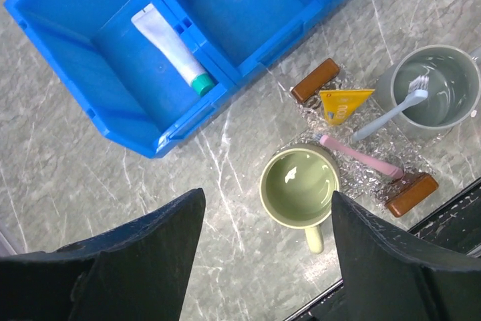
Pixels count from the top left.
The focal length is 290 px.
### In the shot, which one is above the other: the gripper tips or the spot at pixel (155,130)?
The spot at pixel (155,130) appears above the gripper tips in the shot.

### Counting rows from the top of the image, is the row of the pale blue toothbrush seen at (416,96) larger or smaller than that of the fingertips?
The row number is smaller for the pale blue toothbrush seen at (416,96).

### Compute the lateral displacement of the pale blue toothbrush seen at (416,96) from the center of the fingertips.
That's 10.6 cm right.

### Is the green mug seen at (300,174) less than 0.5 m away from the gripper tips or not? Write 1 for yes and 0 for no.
1

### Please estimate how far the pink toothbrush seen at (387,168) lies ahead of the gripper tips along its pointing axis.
13.2 cm along the approach axis.

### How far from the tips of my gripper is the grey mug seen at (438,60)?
Roughly 29.8 cm.

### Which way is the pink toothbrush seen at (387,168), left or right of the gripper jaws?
It's right for the pink toothbrush seen at (387,168).

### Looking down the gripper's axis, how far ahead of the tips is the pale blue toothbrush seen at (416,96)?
Close to 9.1 cm.

